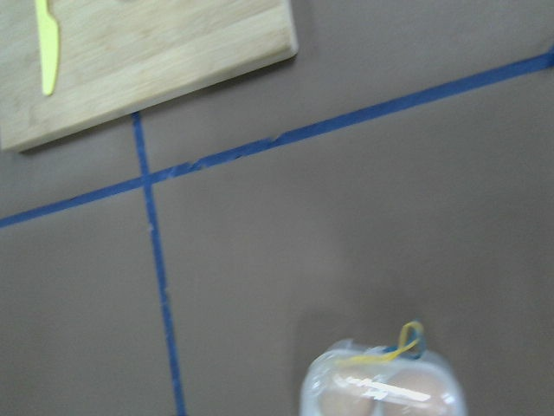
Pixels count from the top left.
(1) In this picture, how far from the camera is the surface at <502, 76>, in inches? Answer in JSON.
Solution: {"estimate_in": 11.3}
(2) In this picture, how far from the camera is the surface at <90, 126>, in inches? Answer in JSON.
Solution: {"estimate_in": 15.5}
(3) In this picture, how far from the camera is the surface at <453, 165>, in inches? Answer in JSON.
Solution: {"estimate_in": 11.7}
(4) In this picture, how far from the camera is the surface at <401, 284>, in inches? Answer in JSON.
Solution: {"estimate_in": 12.1}
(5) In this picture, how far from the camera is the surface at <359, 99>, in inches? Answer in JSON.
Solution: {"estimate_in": 12.6}
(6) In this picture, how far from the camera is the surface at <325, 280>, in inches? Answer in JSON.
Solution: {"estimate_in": 12.8}
